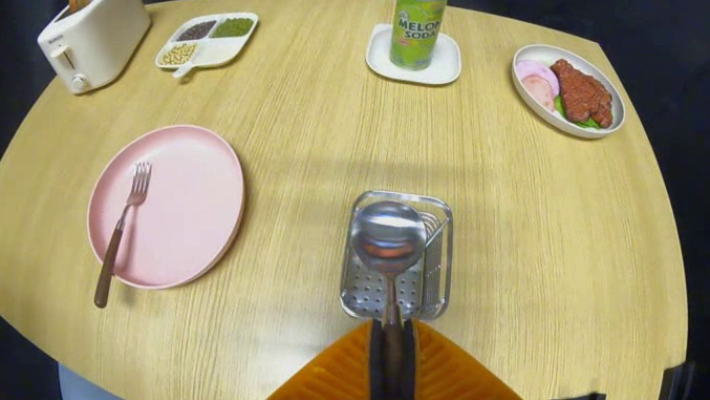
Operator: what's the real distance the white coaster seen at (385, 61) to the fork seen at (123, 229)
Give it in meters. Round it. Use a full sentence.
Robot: The estimated distance from the fork seen at (123, 229) to the white coaster seen at (385, 61) is 0.42 meters.
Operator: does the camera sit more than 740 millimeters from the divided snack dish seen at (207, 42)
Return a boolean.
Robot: false
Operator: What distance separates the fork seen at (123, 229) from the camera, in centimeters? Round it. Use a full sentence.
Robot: Seen from the camera, the fork seen at (123, 229) lies at a depth of 31 centimeters.
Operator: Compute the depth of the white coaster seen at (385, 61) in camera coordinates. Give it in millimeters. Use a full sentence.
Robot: The white coaster seen at (385, 61) lies at roughly 454 millimeters from the camera.
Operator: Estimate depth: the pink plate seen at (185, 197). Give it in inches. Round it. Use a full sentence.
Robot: The pink plate seen at (185, 197) appears at a camera distance of 14 inches.
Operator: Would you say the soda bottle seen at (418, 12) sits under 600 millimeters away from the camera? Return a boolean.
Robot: true
